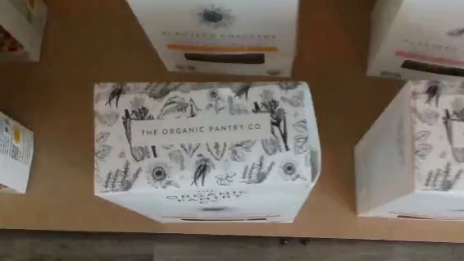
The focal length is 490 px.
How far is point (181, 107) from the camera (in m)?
0.273
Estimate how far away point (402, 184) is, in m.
0.295
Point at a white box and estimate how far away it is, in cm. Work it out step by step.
Pixel: (211, 16)
Endpoints: (138, 18), (296, 18)
Span in the image = 296 - 138 = 158 px
True span ≈ 11.7 cm
Distance = focal length × true span / span in the image = 490 × 11.7 / 158 = 36.3 cm
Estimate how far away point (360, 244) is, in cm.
51.4
